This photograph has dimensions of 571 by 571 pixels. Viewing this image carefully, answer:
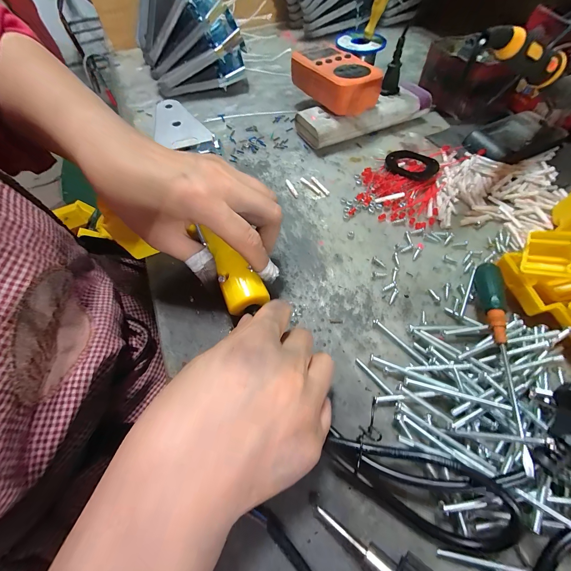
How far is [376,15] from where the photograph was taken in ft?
1.023

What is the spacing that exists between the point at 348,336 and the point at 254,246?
0.101 metres

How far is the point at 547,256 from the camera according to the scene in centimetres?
18.7

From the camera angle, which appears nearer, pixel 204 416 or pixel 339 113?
pixel 204 416

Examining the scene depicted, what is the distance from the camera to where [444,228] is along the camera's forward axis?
9.86 inches

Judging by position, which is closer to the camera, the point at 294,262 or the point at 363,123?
the point at 294,262

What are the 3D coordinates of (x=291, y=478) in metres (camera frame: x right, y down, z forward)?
(0.003, 0.090, 0.116)

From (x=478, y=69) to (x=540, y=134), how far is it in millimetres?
108

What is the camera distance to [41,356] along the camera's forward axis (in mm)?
184

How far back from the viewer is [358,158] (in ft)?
1.020

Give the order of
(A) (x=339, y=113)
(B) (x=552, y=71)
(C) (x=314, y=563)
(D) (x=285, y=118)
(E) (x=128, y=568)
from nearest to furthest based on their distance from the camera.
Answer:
1. (E) (x=128, y=568)
2. (C) (x=314, y=563)
3. (B) (x=552, y=71)
4. (A) (x=339, y=113)
5. (D) (x=285, y=118)

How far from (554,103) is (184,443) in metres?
0.498

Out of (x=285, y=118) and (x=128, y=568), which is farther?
(x=285, y=118)

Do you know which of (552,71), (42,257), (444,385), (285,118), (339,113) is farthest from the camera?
(285,118)

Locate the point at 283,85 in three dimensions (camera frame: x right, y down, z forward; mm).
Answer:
(-3, -323, 405)

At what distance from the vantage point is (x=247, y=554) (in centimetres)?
13.7

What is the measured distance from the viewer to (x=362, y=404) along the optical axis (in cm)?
17.5

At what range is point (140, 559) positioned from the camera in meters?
0.086

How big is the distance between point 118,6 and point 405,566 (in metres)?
0.781

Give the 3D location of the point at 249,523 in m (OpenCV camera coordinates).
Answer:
(-0.020, 0.134, 0.141)

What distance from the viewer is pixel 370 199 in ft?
0.879

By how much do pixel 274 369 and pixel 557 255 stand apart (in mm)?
223
